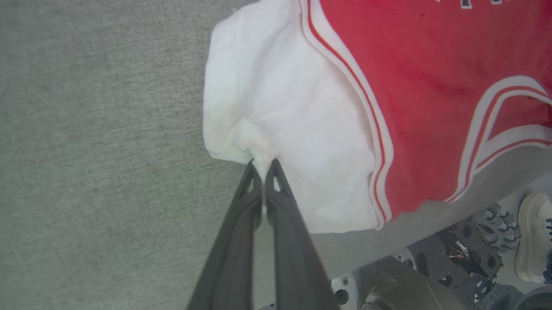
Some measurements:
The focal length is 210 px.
The distance from the camera to point (49, 95) is 103 millimetres.
The distance from the camera to point (71, 200) is 109 millimetres.
The distance from the camera to point (187, 28) is 116 millimetres.
The distance from the camera to point (297, 112) is 130 millimetres.
The distance from the camera to point (362, 94) is 133 millimetres.
